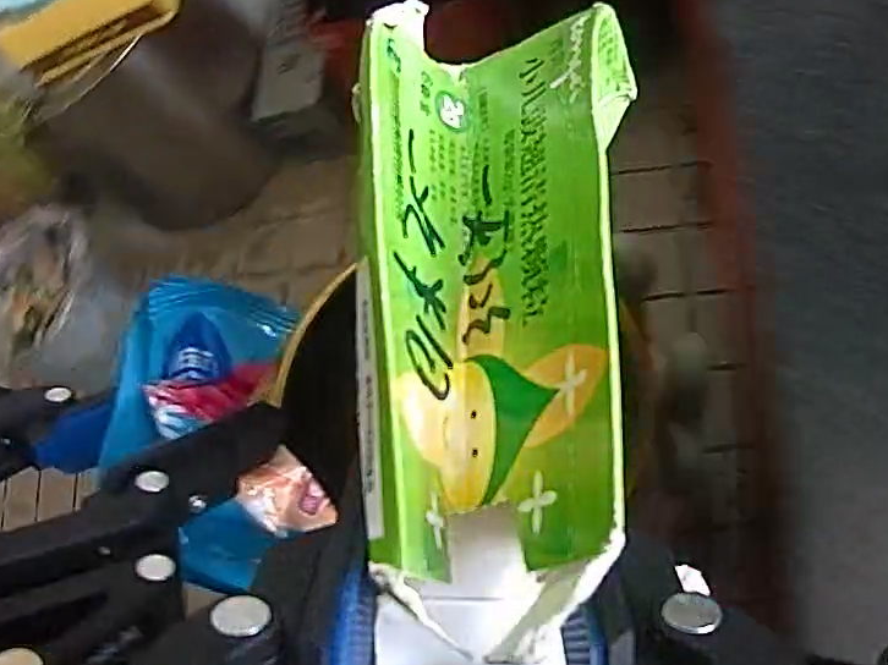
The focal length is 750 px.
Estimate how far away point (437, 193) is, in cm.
11.4
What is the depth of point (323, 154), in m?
1.191
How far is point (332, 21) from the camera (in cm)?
96.3
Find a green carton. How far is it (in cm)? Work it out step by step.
Location: (486, 199)
Edges: (359, 315), (616, 317)
Size in pixels = √((616 - 359)² + (317 - 315)²) = 257 px
True size ≈ 3.6 cm
Depth = focal length × true size / size in pixels = 750 × 3.6 / 257 = 10.5 cm
